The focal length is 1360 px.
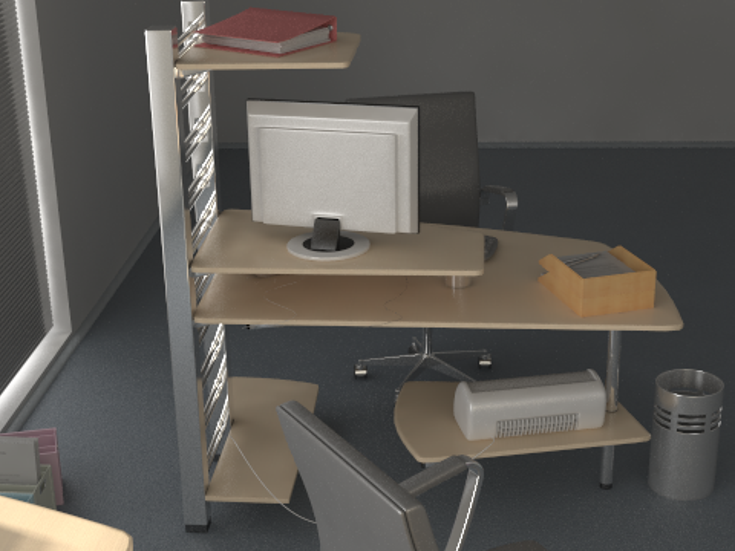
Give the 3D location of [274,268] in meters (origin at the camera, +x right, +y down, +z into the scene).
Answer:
(-0.26, -0.02, 3.87)

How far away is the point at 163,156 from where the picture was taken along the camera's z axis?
3779 millimetres

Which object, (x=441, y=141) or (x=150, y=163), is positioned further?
(x=150, y=163)

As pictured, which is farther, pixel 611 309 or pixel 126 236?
pixel 126 236

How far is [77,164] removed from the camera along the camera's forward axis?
5699mm

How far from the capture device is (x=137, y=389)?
520cm

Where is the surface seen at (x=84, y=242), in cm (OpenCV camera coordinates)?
(-122, -14, 581)

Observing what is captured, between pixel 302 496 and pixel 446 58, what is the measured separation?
4370mm

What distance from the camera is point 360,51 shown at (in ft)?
27.1

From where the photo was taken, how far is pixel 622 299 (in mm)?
3915

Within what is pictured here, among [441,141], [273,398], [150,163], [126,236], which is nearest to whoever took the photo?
[273,398]

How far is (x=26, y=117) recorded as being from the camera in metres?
5.26

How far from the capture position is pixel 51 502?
424 centimetres

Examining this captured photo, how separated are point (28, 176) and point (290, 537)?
1963 mm

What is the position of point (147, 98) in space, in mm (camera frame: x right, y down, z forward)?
(-1120, -899, 6914)

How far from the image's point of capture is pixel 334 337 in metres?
5.65

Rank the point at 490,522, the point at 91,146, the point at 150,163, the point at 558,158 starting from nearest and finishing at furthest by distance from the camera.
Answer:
1. the point at 490,522
2. the point at 91,146
3. the point at 150,163
4. the point at 558,158

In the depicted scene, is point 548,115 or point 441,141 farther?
point 548,115

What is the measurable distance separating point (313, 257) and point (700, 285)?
2760mm

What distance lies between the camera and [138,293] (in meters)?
6.18

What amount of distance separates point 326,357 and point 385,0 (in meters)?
3.32

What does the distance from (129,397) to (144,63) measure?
7.56ft

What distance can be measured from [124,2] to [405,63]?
2264mm
